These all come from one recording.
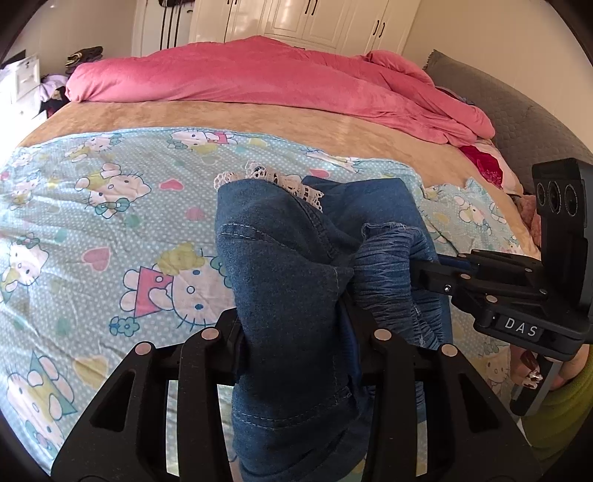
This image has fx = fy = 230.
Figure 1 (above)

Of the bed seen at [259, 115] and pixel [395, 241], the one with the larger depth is the bed seen at [259, 115].
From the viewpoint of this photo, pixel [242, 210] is 115 millimeters away.
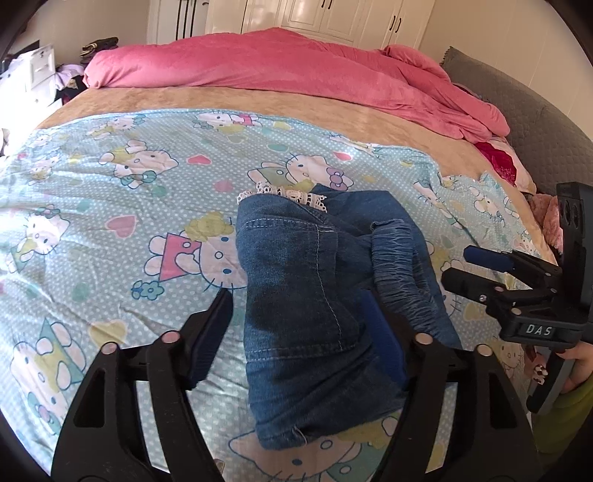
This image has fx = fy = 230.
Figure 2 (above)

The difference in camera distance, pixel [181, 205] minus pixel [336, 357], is 105 millimeters.
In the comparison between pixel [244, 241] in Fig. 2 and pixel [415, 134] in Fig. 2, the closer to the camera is pixel [244, 241] in Fig. 2.
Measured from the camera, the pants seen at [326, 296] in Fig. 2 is 133 millimeters away.
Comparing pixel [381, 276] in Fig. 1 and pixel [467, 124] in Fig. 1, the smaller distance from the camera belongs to pixel [381, 276] in Fig. 1.
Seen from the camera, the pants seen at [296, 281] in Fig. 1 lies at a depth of 96 millimeters.
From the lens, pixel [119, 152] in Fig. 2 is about 243 millimeters away.
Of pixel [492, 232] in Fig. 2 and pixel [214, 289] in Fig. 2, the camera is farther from pixel [492, 232] in Fig. 2.
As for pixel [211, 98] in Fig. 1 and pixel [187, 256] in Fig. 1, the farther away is pixel [211, 98] in Fig. 1.
